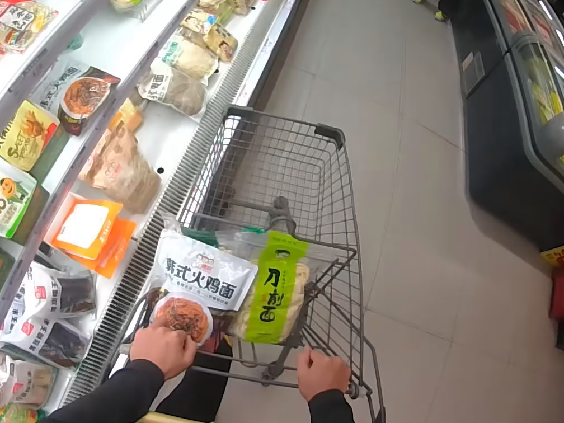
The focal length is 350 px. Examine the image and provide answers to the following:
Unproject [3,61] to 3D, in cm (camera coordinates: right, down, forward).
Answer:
(-41.9, -25.0, 37.3)

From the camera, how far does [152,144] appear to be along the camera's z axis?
3.649 ft

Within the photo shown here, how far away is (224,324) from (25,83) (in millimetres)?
566

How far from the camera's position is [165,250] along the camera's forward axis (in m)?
0.637

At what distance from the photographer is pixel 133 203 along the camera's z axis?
955mm

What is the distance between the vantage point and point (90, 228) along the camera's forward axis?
0.785m

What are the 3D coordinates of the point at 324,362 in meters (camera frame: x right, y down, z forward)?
(0.084, 0.256, 0.555)

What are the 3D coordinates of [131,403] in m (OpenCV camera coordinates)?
(-0.198, 0.277, 0.401)

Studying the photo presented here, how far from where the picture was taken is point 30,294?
2.223ft

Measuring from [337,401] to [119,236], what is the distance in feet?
2.177

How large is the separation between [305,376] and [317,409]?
6.9 cm

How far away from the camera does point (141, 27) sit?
84.3 cm

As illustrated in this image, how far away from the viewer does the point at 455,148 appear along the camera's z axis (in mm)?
2055

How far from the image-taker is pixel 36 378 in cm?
67.8

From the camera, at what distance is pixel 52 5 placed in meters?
0.432

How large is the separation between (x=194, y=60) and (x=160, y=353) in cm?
102.6

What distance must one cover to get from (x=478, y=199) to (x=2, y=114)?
338.5cm

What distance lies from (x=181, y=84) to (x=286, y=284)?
78.9cm
